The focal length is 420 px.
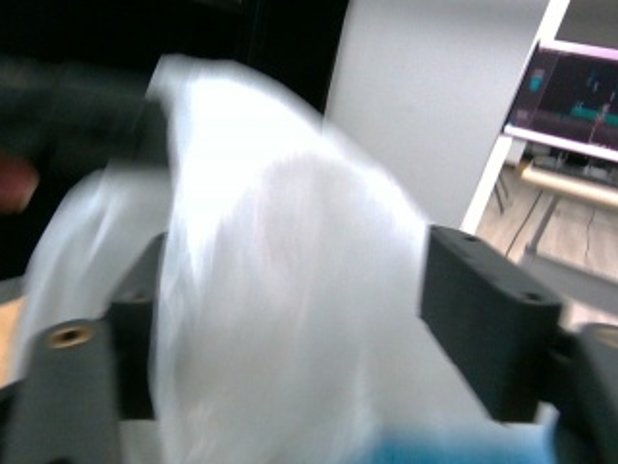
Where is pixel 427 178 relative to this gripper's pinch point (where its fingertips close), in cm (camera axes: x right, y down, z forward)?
(49.8, -23.1, 171.0)

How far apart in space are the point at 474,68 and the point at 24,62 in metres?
1.508

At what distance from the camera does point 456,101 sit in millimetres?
1699

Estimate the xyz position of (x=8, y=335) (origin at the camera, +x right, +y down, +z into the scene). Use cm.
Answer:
(-30.7, 10.6, 40.3)

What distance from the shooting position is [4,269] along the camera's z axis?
1.226m

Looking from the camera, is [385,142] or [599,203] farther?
[385,142]

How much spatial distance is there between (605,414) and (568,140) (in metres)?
1.867

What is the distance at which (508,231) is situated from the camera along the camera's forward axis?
337.1cm

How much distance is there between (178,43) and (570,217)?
414.1 centimetres

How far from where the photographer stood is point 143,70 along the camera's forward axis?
1.339m

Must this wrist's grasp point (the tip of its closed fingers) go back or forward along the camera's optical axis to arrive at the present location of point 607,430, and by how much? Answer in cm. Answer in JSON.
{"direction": "back", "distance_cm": 5.1}

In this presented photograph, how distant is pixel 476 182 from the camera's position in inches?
68.78

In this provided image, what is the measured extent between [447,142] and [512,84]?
0.302 m

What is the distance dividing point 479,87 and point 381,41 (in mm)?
440

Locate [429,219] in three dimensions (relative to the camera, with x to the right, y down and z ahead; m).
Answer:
(0.516, -0.054, 1.863)

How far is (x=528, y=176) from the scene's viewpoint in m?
1.452

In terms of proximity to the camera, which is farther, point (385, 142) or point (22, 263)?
point (385, 142)

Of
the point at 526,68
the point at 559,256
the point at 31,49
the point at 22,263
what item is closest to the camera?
the point at 31,49

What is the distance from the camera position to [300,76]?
64.90 inches

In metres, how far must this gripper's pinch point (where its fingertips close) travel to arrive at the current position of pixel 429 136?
1.782

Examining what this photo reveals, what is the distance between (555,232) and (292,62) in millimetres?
2962

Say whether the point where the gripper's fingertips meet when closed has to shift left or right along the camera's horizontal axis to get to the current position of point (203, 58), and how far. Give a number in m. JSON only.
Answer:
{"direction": "left", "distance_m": 0.386}

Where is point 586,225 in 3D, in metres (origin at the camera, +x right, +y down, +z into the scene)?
(2.568, -0.063, 4.111)

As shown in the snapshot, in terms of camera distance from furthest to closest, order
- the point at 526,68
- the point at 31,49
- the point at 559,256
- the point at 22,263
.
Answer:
the point at 559,256
the point at 526,68
the point at 22,263
the point at 31,49

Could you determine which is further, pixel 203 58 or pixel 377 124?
pixel 377 124

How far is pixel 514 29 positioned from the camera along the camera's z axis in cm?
155.6

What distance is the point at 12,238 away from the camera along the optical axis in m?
1.210
